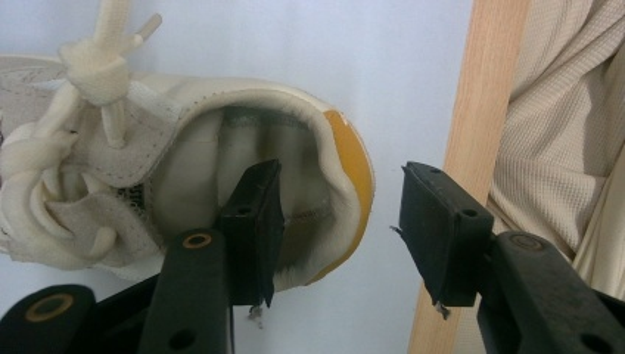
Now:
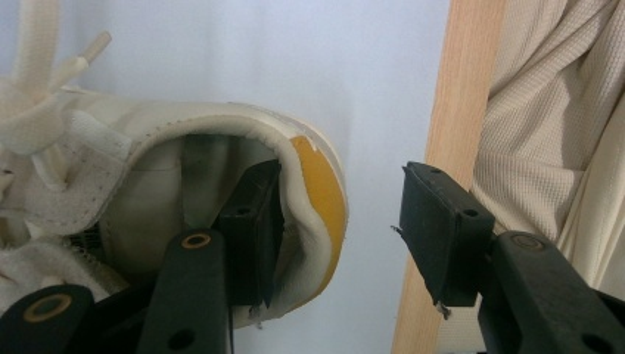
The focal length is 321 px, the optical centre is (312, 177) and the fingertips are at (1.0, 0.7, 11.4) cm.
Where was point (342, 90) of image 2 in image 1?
[366, 82]
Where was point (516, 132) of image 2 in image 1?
[538, 136]
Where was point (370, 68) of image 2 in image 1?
[394, 61]
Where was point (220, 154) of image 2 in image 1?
[253, 131]
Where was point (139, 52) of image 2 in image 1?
[183, 36]
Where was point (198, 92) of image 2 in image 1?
[232, 77]
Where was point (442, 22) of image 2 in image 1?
[466, 21]
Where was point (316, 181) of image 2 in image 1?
[347, 149]
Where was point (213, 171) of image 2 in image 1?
[246, 148]
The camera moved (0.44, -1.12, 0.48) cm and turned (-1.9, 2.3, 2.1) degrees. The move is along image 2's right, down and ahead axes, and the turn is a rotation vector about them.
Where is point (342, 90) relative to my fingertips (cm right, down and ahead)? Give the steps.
Same point in image 1: (366, 82)
Lens distortion: small
With the camera's turn undone = (366, 82) rotated by (1.9, -2.3, -2.1) degrees = (350, 69)
Disparity in y = 69 − 90 = -21 px
Pixels from centre = 69 − 177 = -108 px
Depth = (focal length × move down − pixels from centre × move ahead) ÷ disparity = (321 × (-1.12) − (-108) × 0.48) ÷ (-21) = (-359.52 − (-51.84)) ÷ (-21) = -307.68 ÷ (-21) = 14.7 cm
Right of the camera = (x − centre x) × depth ÷ focal length = (342 − 312) × 14.7 ÷ 321 = 1.4 cm
Down from the camera = (y − centre y) × depth ÷ focal length = (90 − 177) × 14.7 ÷ 321 = -4.0 cm
Offset = (right, down, depth) − fingertips = (1.4, -4.0, 14.7) − (1.0, 0.7, 11.4) = (0.4, -4.7, 3.3) cm
Is that point where the fingertips would close? no
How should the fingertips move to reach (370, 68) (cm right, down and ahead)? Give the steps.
Same point in image 1: (394, 61)
Lens distortion: small
With the camera's turn undone = (394, 61) rotated by (1.9, -2.3, -2.1) degrees = (377, 47)
Disparity in y = 47 − 68 = -21 px
Pixels from centre = 47 − 177 = -130 px
Depth = (focal length × move down − pixels from centre × move ahead) ÷ disparity = (321 × (-1.12) − (-130) × 0.48) ÷ (-21) = (-359.52 − (-62.4)) ÷ (-21) = -297.12 ÷ (-21) = 14.1 cm
Right of the camera = (x − centre x) × depth ÷ focal length = (370 − 312) × 14.1 ÷ 321 = 2.5 cm
Down from the camera = (y − centre y) × depth ÷ focal length = (68 − 177) × 14.1 ÷ 321 = -4.8 cm
Offset = (right, down, depth) − fingertips = (2.5, -4.8, 14.1) − (1.0, 0.7, 11.4) = (1.5, -5.5, 2.7) cm
Is that point where the fingertips would close? no
